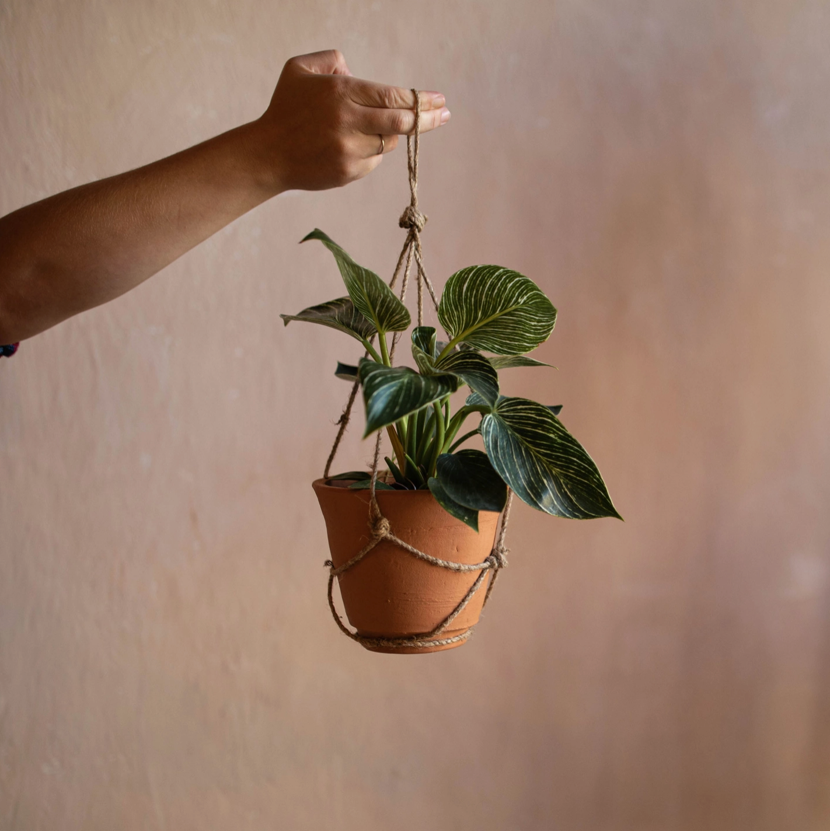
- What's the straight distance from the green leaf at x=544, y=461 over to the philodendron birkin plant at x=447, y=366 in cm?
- 11.3 cm
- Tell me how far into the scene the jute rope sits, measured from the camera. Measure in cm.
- 96.8 cm
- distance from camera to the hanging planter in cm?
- 95.1 cm
